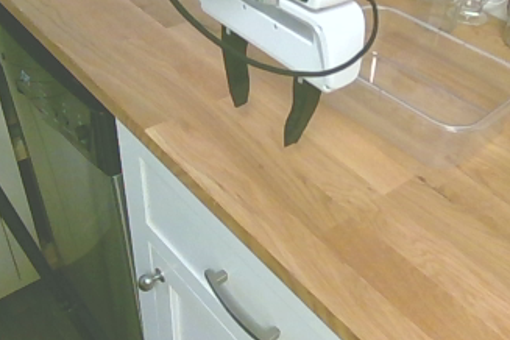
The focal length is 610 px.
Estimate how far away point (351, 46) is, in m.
0.527
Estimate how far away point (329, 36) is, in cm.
50.6
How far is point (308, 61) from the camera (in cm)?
54.5
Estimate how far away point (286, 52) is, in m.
0.563
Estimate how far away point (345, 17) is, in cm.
51.3
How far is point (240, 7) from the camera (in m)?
0.588
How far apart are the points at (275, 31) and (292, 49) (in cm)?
2.5
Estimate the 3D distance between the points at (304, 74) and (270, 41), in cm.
4.6
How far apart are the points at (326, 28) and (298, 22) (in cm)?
4.5
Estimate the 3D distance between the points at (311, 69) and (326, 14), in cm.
6.1
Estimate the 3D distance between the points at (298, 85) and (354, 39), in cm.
8.1
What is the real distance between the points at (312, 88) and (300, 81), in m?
0.015
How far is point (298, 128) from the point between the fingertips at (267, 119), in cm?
5.5
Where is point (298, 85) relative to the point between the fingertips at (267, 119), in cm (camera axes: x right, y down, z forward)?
3.6, -3.1, -7.9
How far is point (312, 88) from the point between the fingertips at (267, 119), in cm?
9.5
